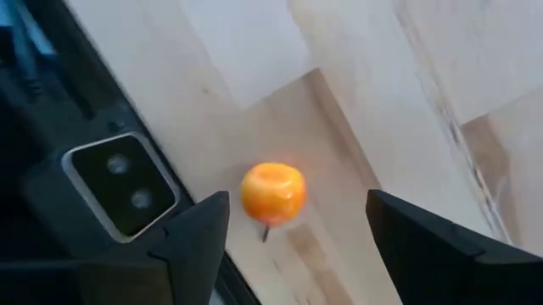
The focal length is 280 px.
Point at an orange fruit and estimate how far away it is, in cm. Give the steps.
Location: (273, 192)
Edge pixels: (247, 213), (300, 172)
Size in the image = sqrt((300 - 247)^2 + (213 - 172)^2) = 67 px
Real size ≈ 3.0 cm
Distance = focal length * real size / size in the image = 280 * 3.0 / 67 = 12.5 cm
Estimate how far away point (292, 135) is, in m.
0.137
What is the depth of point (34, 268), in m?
0.034
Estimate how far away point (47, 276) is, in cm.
3.4
